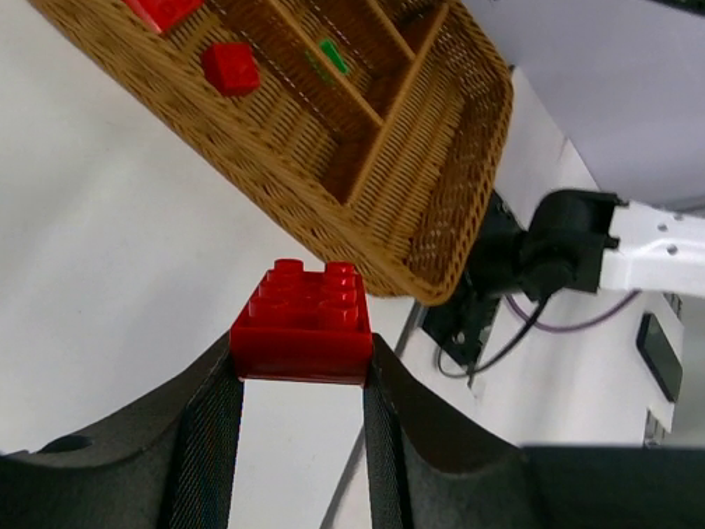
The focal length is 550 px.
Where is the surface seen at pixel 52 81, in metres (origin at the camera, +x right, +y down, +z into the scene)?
(-0.184, -0.112, 0.326)

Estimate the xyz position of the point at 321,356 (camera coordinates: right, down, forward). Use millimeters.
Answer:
(-7, 21, 124)

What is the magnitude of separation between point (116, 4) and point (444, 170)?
0.34 meters

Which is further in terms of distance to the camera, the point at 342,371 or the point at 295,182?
the point at 295,182

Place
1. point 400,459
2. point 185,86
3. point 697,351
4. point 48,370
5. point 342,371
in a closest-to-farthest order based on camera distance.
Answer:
point 400,459 → point 342,371 → point 48,370 → point 185,86 → point 697,351

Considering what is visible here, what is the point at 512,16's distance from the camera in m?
0.64

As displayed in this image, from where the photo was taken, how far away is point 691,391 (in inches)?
51.03

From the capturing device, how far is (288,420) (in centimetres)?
40.5

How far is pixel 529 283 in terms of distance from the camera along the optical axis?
19.34 inches

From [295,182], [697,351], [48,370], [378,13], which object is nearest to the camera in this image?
[48,370]

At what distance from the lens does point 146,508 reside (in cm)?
6.5

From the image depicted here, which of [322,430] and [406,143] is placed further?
[406,143]

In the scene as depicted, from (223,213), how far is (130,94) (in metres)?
0.10

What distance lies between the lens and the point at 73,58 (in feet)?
1.10

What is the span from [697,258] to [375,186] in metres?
0.26

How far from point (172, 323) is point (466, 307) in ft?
1.00

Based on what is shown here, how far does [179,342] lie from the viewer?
0.36 metres

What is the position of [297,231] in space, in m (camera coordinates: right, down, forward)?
(-0.043, -0.025, 0.421)

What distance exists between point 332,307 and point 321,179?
0.32 metres

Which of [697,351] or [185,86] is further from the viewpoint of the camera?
[697,351]

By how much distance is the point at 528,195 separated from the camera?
67.3cm

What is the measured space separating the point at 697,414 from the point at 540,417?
981 millimetres

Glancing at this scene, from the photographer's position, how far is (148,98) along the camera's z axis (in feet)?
1.17
